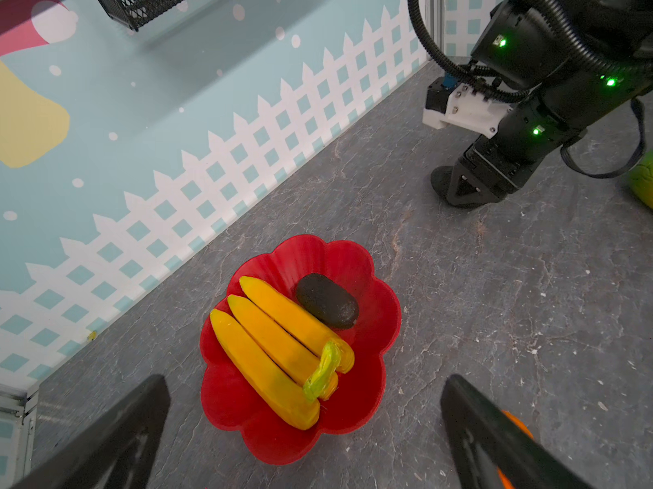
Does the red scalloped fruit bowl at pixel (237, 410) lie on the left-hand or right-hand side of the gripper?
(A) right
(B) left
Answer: (B) left
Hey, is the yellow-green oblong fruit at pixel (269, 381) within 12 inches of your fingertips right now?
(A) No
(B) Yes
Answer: (B) Yes
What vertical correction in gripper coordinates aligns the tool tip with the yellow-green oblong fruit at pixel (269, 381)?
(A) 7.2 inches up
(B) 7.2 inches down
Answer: (B) 7.2 inches down
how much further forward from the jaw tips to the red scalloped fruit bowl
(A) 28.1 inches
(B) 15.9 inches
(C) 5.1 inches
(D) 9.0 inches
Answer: (C) 5.1 inches
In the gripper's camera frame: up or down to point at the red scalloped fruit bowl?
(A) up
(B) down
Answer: (B) down
